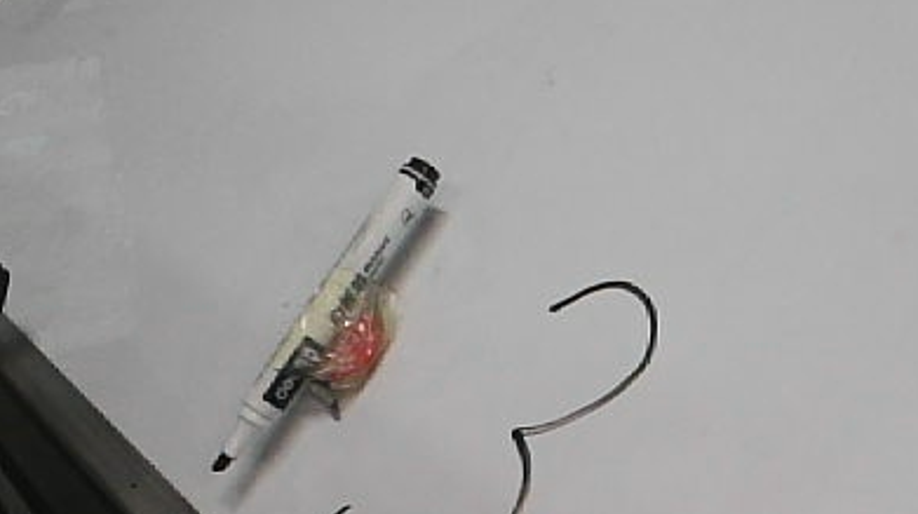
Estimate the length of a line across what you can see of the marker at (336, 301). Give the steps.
Actual size ≈ 13.7 cm
Opposite edges: (219, 470), (431, 167)
Apparent size = √((431 - 219)² + (470 - 167)²) = 370 px
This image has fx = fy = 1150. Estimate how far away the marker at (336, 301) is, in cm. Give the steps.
Distance = focal length · actual size / apparent size = 1150 · 13.7 / 370 = 42.6 cm
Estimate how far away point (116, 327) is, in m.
0.525
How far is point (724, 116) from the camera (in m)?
0.396
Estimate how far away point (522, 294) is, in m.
0.406
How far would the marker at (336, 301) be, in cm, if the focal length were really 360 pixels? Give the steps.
Distance = focal length · actual size / apparent size = 360 · 13.7 / 370 = 13.3 cm
